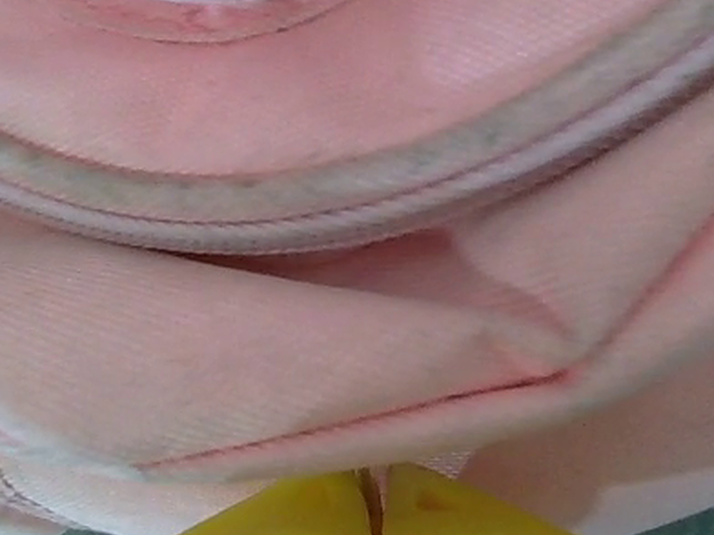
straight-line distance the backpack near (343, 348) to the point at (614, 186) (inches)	1.1
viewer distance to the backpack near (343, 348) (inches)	2.6
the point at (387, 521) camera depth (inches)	3.0
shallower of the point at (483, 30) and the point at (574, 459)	point at (483, 30)
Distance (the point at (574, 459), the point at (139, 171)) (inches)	2.7
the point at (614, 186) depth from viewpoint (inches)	2.5
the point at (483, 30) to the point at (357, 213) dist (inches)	0.8
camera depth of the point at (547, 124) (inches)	2.4
